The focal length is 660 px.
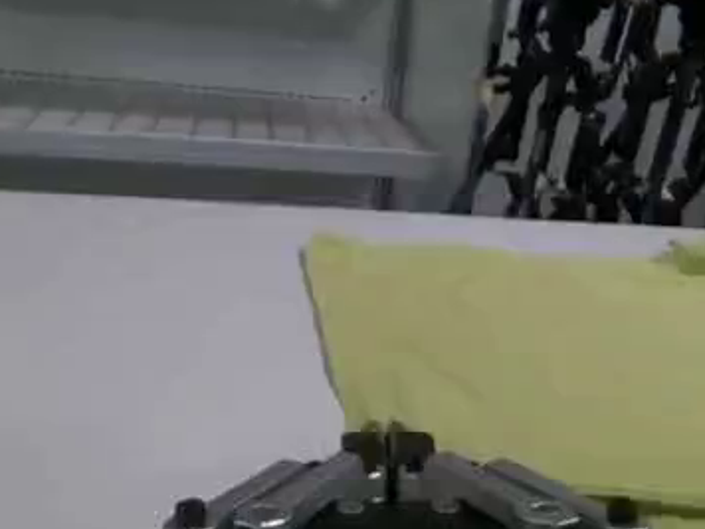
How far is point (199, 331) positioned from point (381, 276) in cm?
12.9

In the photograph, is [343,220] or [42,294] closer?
[42,294]

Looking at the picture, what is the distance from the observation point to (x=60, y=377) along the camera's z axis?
0.281m

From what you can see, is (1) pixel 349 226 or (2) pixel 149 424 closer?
(2) pixel 149 424

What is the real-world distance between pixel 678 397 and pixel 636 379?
0.021 metres

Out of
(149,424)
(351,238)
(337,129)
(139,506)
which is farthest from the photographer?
(337,129)

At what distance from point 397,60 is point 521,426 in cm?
106.8

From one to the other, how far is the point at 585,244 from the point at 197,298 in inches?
12.32

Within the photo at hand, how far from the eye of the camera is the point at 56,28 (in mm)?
1164

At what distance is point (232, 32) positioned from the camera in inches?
47.92

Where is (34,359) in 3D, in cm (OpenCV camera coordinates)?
(-14.3, 4.3, 29.1)

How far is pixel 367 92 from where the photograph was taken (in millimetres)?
1291

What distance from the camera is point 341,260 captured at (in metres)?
0.427

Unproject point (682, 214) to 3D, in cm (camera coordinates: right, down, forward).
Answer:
(66.8, -10.0, 132.8)

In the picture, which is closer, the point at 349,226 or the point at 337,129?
the point at 349,226

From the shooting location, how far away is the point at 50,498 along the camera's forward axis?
218mm

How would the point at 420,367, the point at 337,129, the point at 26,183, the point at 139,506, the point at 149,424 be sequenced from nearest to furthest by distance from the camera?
1. the point at 139,506
2. the point at 149,424
3. the point at 420,367
4. the point at 337,129
5. the point at 26,183

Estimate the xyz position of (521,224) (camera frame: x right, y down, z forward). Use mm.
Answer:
(139, -32, 541)

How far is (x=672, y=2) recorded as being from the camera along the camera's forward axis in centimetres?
119.9

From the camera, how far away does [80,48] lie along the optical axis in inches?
46.58

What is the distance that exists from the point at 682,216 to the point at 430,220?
3.294 ft

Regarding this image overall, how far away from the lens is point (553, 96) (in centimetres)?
111.2

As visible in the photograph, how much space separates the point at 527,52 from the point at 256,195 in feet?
1.892
